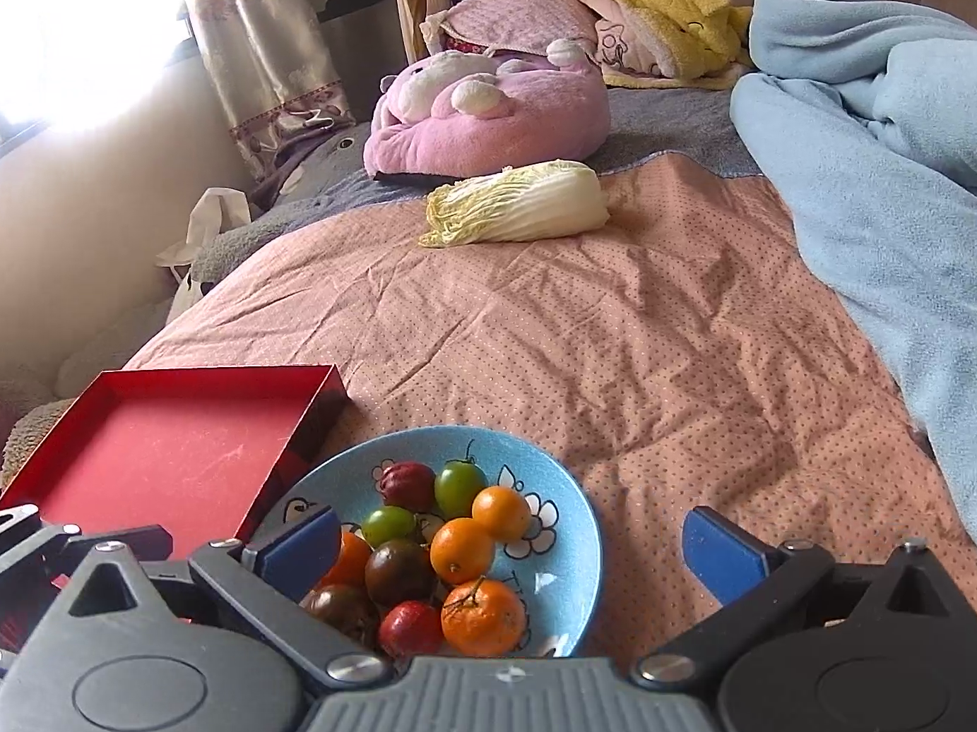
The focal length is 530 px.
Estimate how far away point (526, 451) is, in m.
0.300
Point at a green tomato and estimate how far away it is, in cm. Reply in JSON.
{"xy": [460, 481], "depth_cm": 29.1}
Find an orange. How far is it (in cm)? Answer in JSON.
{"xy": [484, 615], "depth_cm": 21.7}
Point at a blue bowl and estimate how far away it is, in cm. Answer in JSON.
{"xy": [554, 567], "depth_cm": 25.9}
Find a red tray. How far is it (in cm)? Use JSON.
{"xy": [193, 452], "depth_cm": 37.9}
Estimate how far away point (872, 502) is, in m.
0.234
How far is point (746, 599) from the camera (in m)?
0.070
